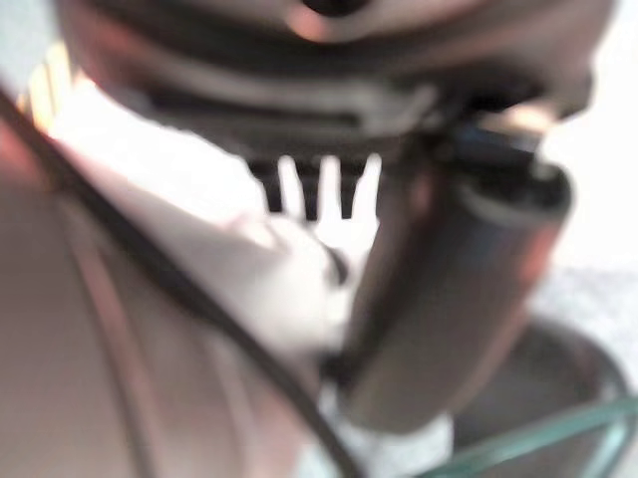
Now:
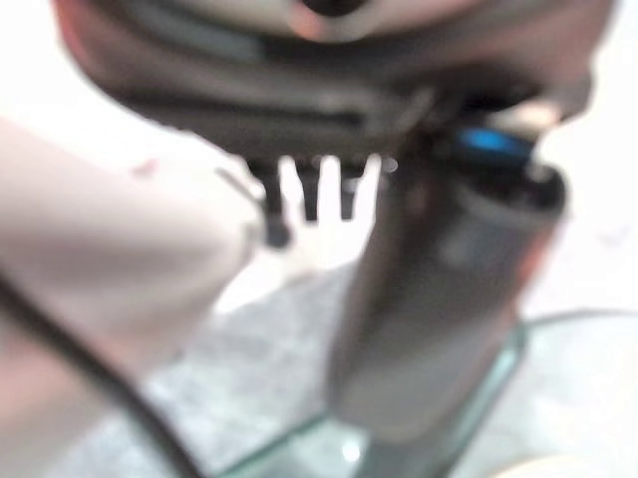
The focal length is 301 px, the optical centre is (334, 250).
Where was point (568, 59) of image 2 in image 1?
on the gripper
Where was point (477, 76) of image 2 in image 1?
on the gripper
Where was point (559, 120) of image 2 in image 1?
on the gripper
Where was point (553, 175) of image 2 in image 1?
on the gripper
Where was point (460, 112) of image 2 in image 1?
on the gripper
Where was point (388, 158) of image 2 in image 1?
on the gripper
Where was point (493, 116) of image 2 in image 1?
on the gripper
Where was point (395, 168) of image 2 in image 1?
on the gripper
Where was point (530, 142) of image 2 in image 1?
on the gripper
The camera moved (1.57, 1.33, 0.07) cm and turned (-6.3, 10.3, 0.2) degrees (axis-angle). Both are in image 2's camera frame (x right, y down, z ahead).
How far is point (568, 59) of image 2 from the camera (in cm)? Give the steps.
In image 1: it moves with the camera, so can't triangulate
Depth ≈ 4.1 cm
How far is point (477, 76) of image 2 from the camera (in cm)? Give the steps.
In image 1: it moves with the camera, so can't triangulate
Depth ≈ 4.3 cm
